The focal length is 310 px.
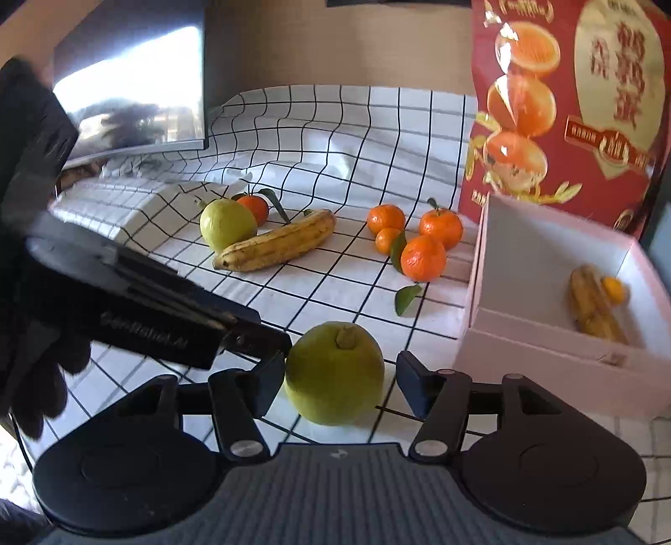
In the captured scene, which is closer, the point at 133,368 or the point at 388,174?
the point at 133,368

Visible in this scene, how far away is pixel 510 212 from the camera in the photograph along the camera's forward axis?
0.969 feet

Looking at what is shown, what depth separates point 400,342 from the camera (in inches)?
9.23

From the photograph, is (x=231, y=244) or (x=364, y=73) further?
(x=364, y=73)

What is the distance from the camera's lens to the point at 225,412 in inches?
2.70

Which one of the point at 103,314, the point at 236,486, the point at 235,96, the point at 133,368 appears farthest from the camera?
the point at 235,96

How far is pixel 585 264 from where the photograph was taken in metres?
0.277

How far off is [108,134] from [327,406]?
2.394 ft

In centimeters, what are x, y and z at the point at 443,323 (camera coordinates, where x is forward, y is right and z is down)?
(24.8, 8.6, 3.3)

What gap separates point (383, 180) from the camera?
1.340 ft

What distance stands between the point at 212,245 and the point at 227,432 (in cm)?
27.9

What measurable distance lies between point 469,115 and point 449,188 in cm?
11.2

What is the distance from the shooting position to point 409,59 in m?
0.351

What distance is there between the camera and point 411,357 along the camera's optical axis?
0.120 metres

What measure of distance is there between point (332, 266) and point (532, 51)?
32.4 cm

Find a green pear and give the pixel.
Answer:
(334, 373)

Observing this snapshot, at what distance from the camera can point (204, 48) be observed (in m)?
0.325

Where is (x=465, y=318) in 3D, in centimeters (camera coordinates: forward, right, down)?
(21.5, 9.2, 2.5)
